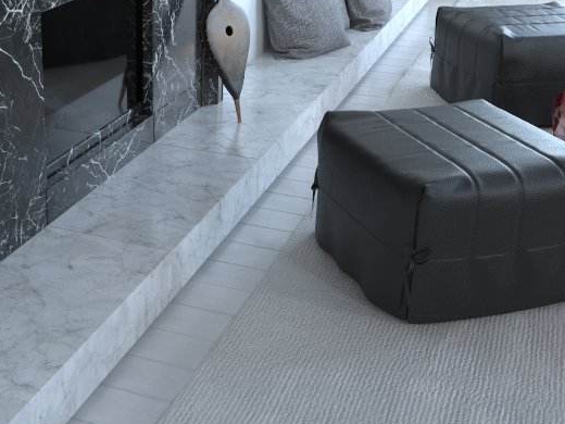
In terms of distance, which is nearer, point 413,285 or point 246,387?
point 246,387

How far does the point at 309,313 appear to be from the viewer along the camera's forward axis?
7.97ft

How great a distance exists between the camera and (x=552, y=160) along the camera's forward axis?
2437 mm

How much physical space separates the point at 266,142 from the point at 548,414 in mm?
1295

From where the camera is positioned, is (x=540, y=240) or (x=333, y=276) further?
(x=333, y=276)

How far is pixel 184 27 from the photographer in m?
3.12

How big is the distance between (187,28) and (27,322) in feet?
4.65

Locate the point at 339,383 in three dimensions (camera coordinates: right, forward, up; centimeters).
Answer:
(12, 217, -37)

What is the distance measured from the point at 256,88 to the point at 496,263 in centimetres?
148

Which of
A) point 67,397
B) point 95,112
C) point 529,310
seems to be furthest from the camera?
point 95,112

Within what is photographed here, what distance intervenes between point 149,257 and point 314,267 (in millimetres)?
519

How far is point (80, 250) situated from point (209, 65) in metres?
1.20

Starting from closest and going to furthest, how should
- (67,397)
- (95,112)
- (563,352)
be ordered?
(67,397), (563,352), (95,112)

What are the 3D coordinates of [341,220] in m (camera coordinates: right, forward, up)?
(0.15, 2.59, -0.02)

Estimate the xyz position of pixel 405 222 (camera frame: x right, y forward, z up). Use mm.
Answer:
(285, 2314, -21)

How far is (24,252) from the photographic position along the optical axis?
7.59 ft

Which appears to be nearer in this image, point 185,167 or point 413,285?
point 413,285

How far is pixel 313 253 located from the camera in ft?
8.94

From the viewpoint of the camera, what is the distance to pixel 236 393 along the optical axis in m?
2.12

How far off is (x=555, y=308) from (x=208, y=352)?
0.90 metres

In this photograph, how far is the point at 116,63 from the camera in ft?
9.13

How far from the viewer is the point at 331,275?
8.60 ft

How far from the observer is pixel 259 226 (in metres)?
2.88
